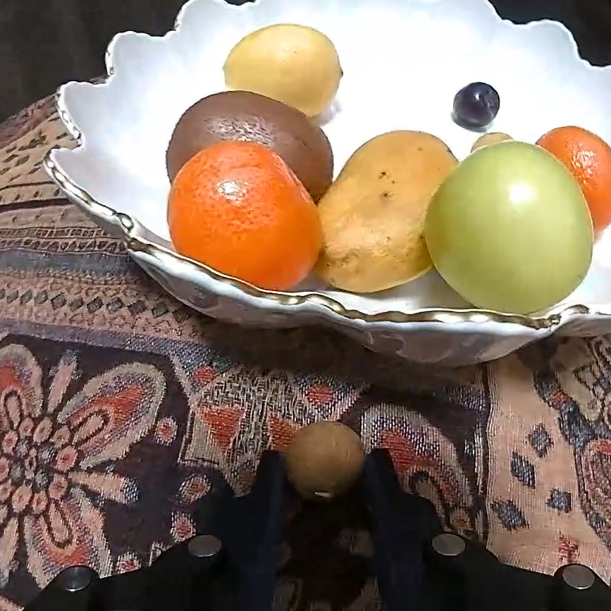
**Which is nearer to us in this shot, the small round tan fruit @ x=323, y=453 or the tiny dark grape?**
small round tan fruit

**Give your best guess for how wide the small round tan fruit @ x=323, y=453 is. I need it in cm. Just the number.**
2

**Estimate, in the real 3D scene, the distance from the white scalloped bowl @ x=405, y=49 to the small round tan fruit @ x=323, y=453. I need it in cm. Just the number.**
25

